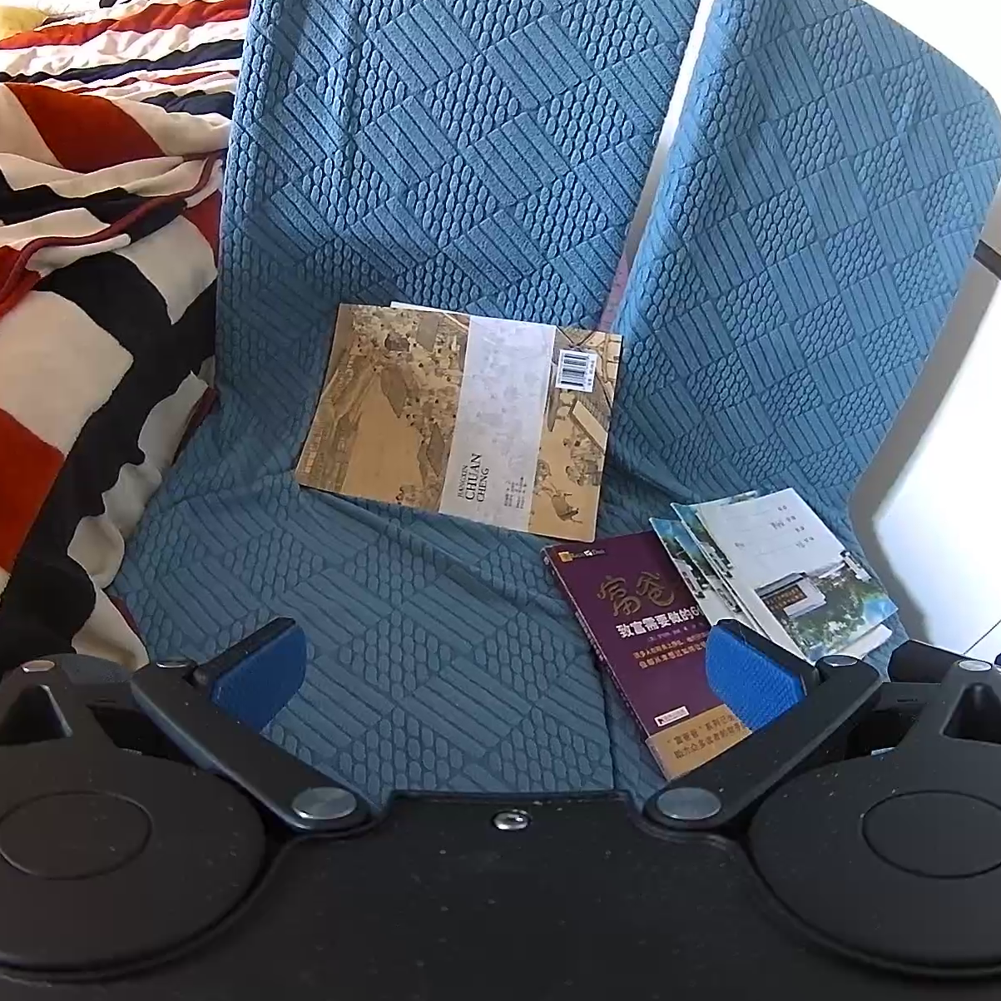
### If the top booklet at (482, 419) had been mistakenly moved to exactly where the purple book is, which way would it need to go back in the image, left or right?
left

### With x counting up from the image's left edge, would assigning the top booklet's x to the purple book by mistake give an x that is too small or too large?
too small

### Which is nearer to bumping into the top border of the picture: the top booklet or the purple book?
the top booklet

